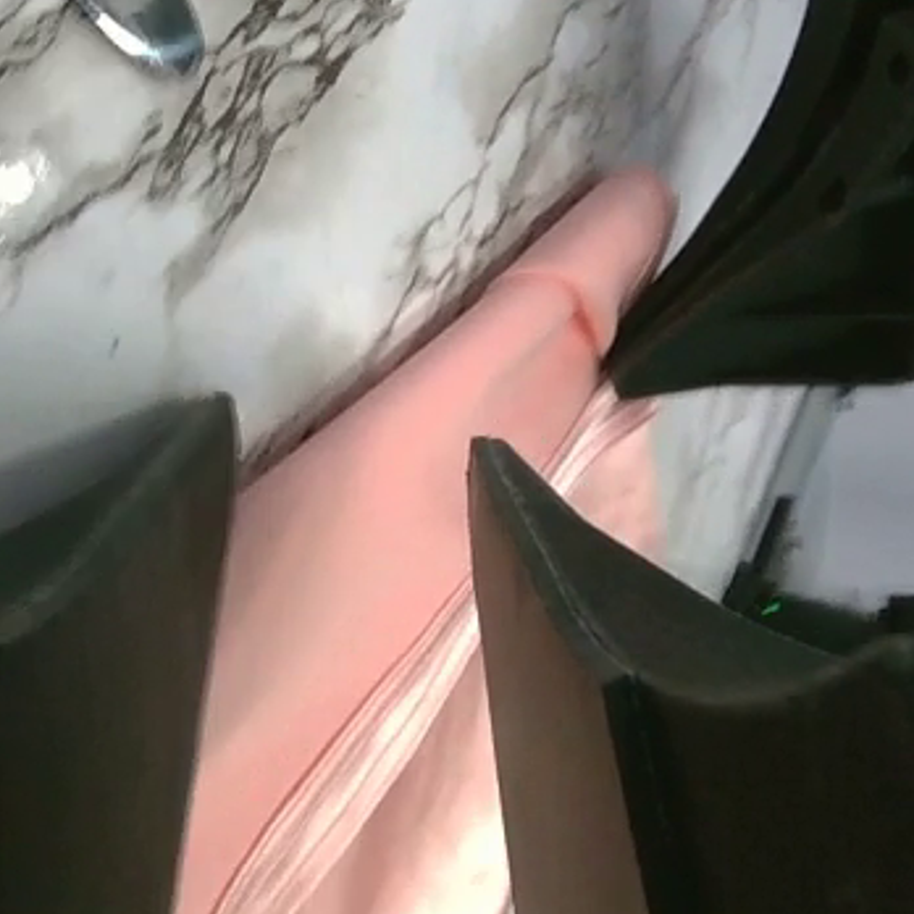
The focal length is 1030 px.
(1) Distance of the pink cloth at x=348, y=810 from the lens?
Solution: Looks like 20.2 centimeters.
